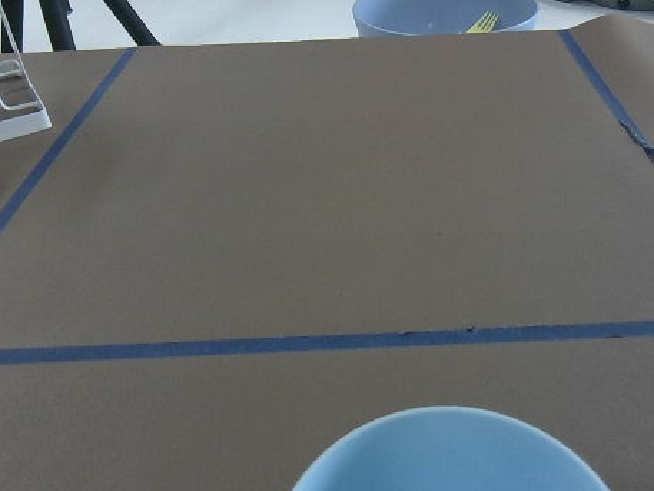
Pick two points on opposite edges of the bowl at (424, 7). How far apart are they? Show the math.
Physical size ≈ 19.8 cm
Edge pixels: (352, 10), (537, 4)
Apparent size = √((537 - 352)² + (10 - 4)²) = 185 px
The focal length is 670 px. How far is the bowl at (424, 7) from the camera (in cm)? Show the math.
Distance from the camera = focal length × physical size / apparent size = 670 × 19.8 / 185 = 71.7 cm
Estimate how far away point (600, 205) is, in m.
0.388
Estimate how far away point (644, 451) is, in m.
0.255
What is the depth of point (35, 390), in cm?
29.1
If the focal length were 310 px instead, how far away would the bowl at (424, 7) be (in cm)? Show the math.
Distance from the camera = focal length × physical size / apparent size = 310 × 19.8 / 185 = 33.2 cm
